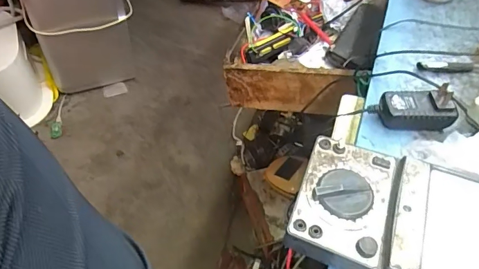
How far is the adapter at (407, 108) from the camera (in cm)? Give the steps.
Edge pixels: (367, 110), (454, 101)
Actual size ≈ 9.4 cm
Size in the image = sqrt((454 - 367)^2 + (110 - 101)^2) = 87 px
Focal length ≈ 400 px
Distance from the camera = focal length * actual size / size in the image = 400 * 9.4 / 87 = 43.2 cm
